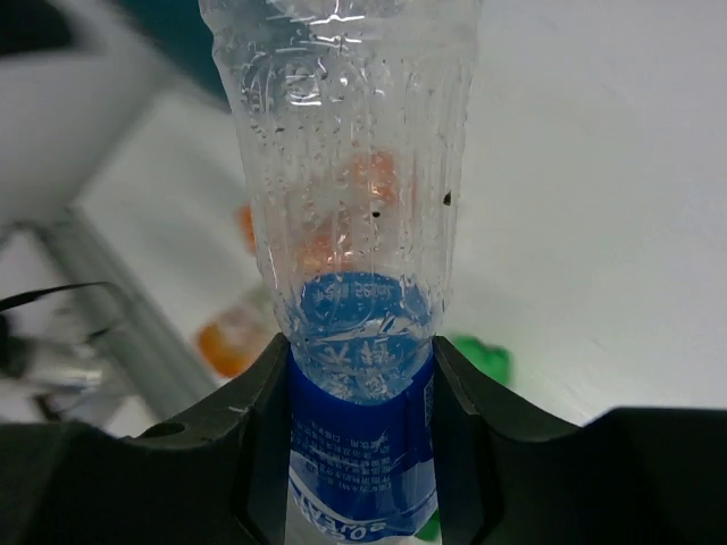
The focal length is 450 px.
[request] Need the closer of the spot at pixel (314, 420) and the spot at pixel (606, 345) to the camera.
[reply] The spot at pixel (314, 420) is closer.
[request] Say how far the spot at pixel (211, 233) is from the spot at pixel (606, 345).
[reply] ~453 mm
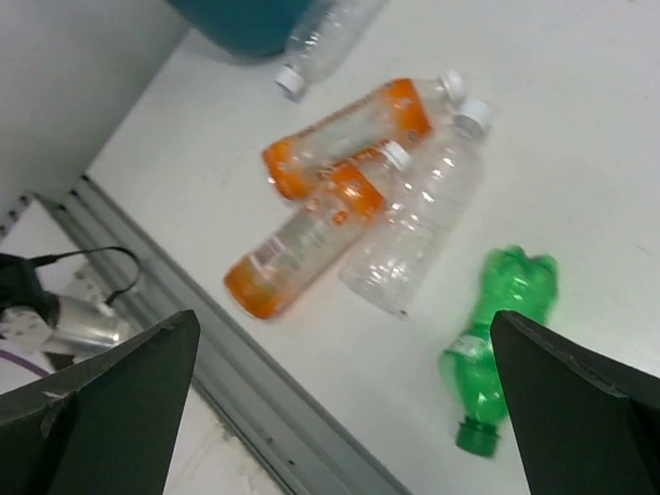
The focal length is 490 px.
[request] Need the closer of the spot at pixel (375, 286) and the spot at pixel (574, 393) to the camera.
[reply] The spot at pixel (574, 393) is closer.
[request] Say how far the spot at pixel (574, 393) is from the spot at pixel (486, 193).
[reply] ~384 mm
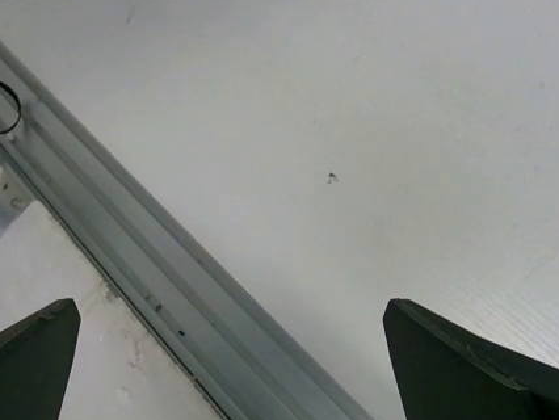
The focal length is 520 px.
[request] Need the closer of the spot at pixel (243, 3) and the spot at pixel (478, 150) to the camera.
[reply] The spot at pixel (478, 150) is closer.
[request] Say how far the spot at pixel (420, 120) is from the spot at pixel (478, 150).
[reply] ~50 mm
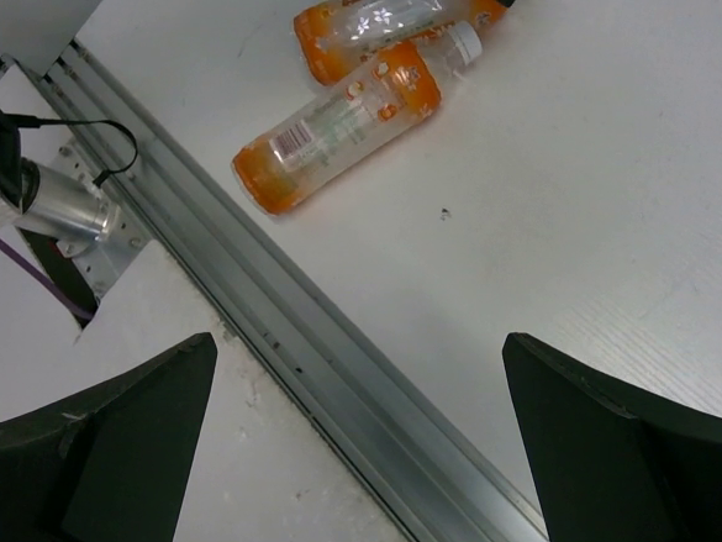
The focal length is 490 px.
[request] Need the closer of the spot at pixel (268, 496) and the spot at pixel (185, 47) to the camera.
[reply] The spot at pixel (268, 496) is closer.
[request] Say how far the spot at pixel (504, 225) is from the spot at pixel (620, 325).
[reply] ~107 mm
